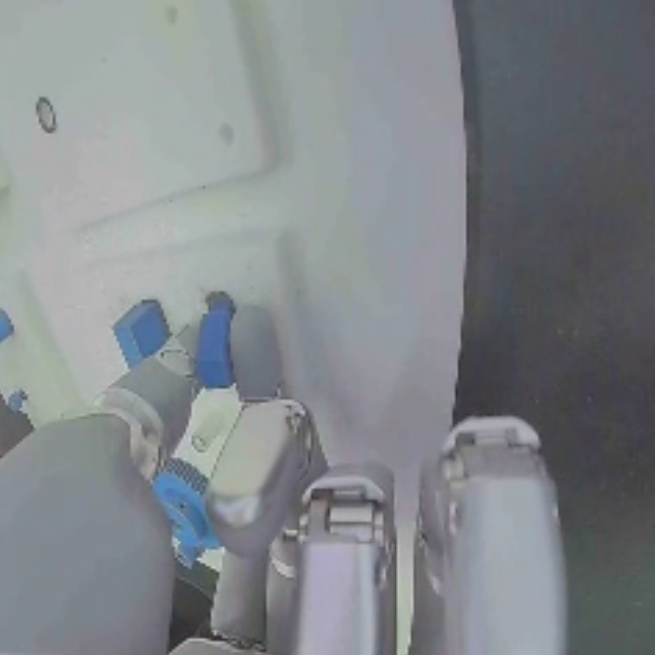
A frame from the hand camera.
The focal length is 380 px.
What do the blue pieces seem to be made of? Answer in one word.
Plastic

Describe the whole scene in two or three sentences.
Grey robotic fingers reach in from the bottom of the view over a pale moulded surface with recessed areas. Several blue pieces are near the fingers, including one with a ridged edge. A plain dark area fills the right side.

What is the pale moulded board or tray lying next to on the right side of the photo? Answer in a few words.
A dark surface

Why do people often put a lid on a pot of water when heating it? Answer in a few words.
So it boils faster

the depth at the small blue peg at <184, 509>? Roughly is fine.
184 millimetres.

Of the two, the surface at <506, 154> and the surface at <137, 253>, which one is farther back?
The surface at <137, 253>.

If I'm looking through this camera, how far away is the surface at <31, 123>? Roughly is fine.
120 millimetres.

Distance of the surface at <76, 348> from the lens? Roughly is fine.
176 millimetres.

